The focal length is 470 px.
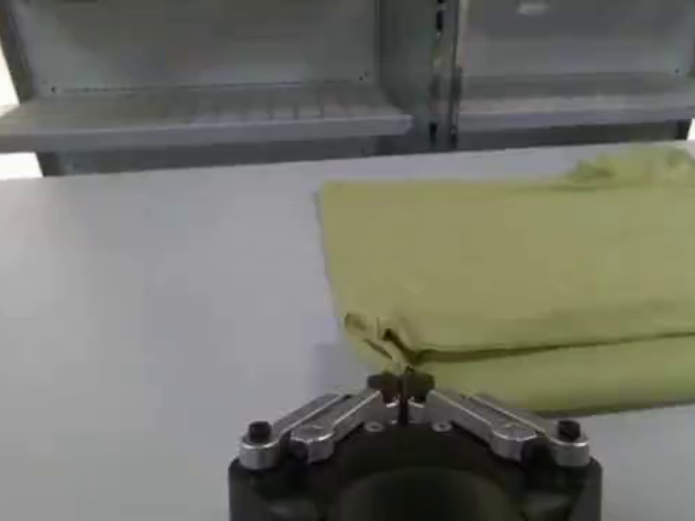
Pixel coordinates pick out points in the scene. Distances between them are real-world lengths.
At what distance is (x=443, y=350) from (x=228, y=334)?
125 mm

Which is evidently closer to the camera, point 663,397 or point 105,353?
point 663,397

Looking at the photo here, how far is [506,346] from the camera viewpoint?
9.95 inches

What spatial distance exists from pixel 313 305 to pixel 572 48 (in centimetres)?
138.1

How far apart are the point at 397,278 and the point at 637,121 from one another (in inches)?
40.45

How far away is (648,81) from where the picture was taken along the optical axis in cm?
130.9

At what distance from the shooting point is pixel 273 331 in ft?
0.915

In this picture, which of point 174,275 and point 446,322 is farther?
point 174,275

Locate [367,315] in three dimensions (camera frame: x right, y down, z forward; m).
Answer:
(0.012, 0.033, 0.285)

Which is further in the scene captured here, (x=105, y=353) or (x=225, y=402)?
(x=105, y=353)

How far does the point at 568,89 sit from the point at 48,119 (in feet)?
4.043

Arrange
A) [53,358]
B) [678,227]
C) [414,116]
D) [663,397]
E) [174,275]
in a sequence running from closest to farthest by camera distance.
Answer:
[663,397], [53,358], [174,275], [678,227], [414,116]

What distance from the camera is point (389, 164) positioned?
20.72 inches

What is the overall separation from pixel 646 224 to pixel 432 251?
193 mm

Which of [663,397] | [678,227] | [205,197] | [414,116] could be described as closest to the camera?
[663,397]

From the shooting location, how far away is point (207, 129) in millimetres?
943

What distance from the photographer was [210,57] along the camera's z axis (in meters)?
1.229

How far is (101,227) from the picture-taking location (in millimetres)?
408

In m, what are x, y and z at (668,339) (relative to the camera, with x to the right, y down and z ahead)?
(0.184, 0.045, 0.256)

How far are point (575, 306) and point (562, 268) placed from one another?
0.049m

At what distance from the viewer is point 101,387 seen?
0.245 meters

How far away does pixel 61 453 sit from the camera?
21.0cm

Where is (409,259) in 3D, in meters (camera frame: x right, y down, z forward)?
(0.046, 0.000, 0.342)
